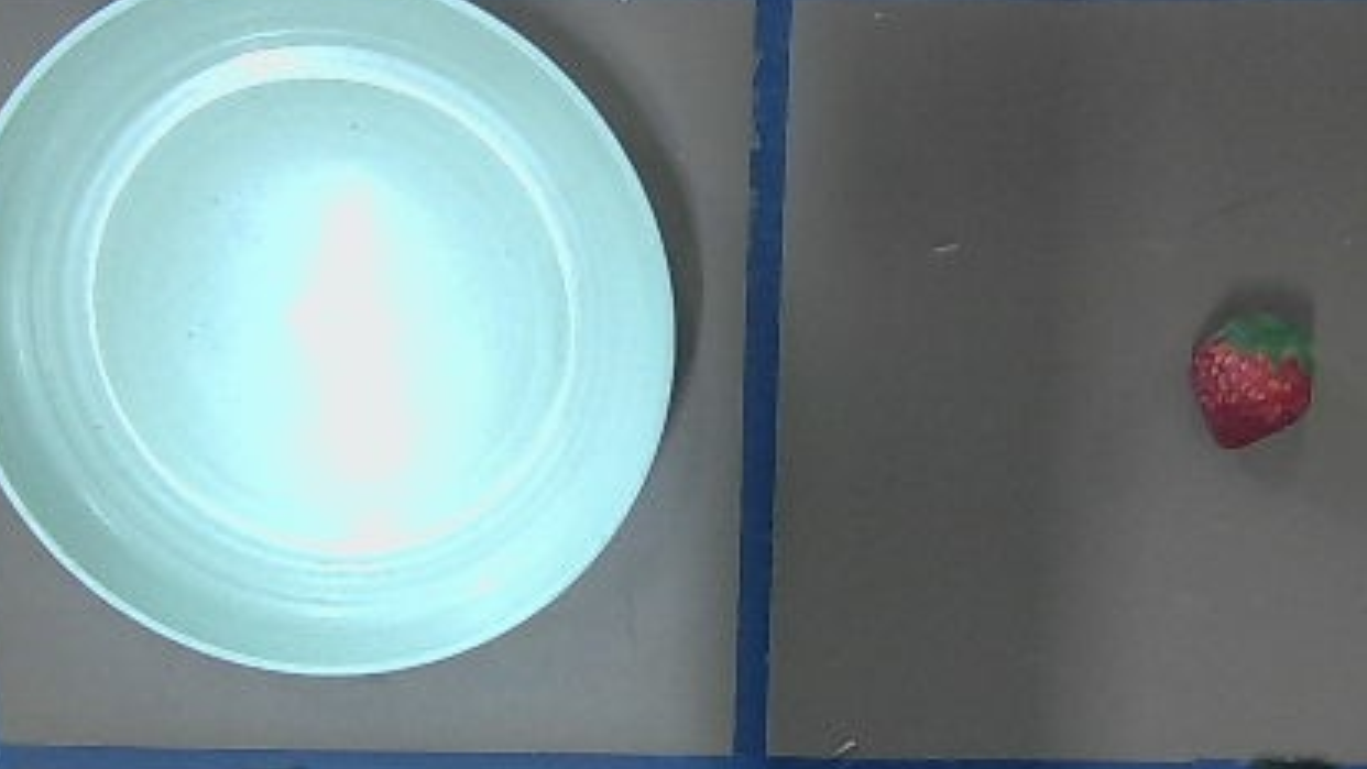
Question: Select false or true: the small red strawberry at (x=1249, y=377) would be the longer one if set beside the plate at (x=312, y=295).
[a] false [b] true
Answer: [a] false

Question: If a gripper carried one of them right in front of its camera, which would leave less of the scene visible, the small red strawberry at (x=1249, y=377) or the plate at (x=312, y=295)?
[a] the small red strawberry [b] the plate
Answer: [b] the plate

